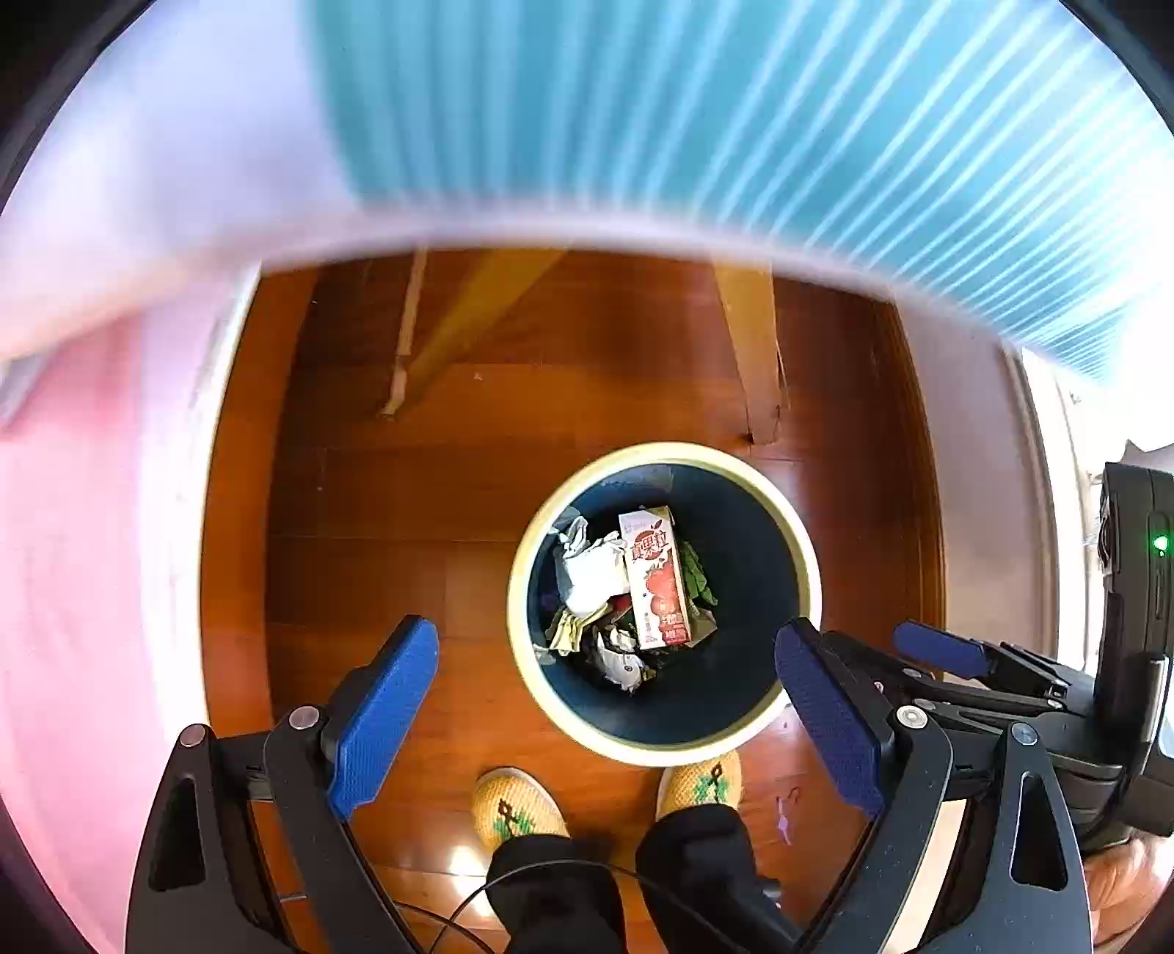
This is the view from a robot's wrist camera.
The object referred to as the juice carton is roughly 0.138 m long.
Side to side, the width of the juice carton is about 0.052 m.
The Euclidean distance from the bin at (800, 544) to the juice carton at (654, 588) measures 0.157 m.
In camera coordinates, the juice carton has a depth of 0.440 m.
